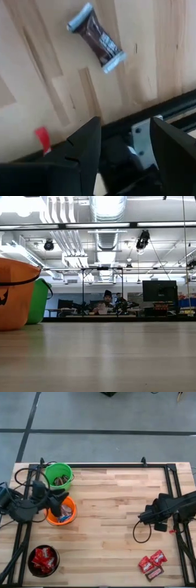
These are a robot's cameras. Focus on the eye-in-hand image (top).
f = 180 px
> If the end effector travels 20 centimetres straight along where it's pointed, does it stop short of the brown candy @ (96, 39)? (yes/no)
No.
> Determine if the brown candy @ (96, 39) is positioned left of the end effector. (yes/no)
Yes.
